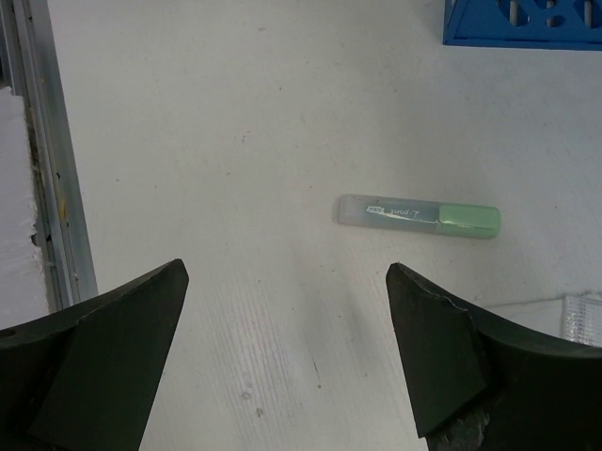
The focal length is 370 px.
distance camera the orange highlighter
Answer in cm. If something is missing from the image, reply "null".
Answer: null
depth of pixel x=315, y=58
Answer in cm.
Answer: 32.8
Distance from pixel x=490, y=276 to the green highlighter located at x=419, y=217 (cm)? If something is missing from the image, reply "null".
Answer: 6.8
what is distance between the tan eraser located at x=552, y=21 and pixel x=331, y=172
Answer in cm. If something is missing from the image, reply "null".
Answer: null
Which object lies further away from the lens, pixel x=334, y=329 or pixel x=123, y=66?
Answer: pixel x=123, y=66
